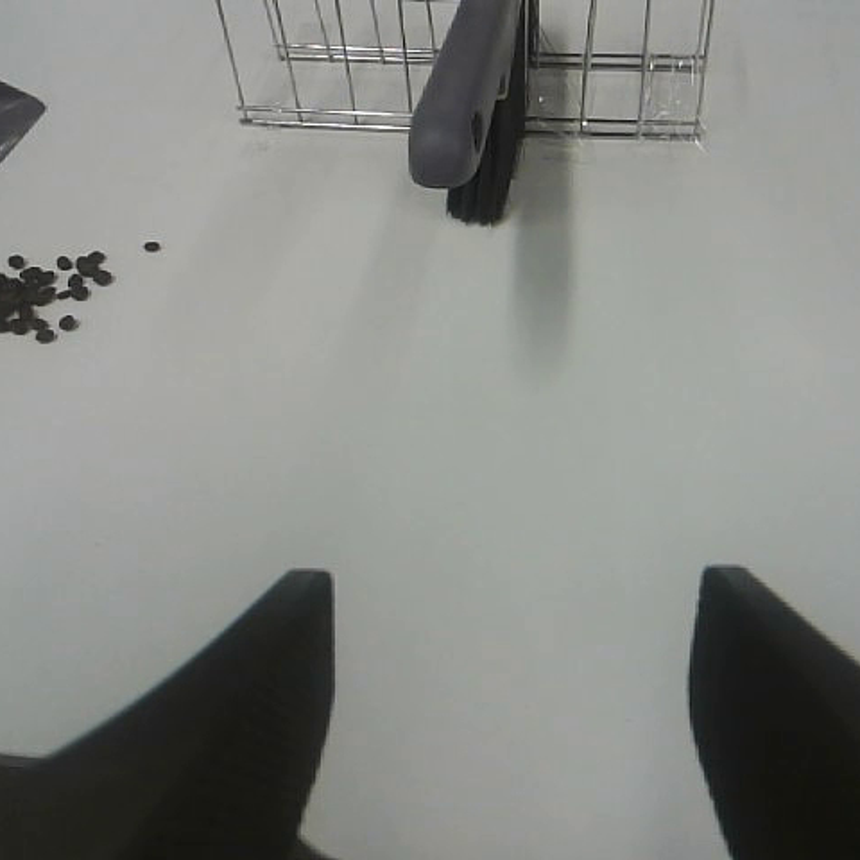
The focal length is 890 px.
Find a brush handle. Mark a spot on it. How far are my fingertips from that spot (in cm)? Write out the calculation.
Where the fingertips would meet: at (512, 631), depth ≈ 12.0 cm
Brush handle: at (472, 63), depth ≈ 37.3 cm
Forward = object depth - fingertip depth = 37.3 - 12.0 = 25.3 cm
Right of the fingertips ≈ -1.6 cm
Down from the fingertips ≈ -17.0 cm
Total distance = √(forward² + right² + down²) = √(25.3² + (-1.6)² + (-17.0)²) = 30.5 cm
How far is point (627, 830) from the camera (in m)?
0.32
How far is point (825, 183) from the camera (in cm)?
53.8
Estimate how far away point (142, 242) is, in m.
0.51
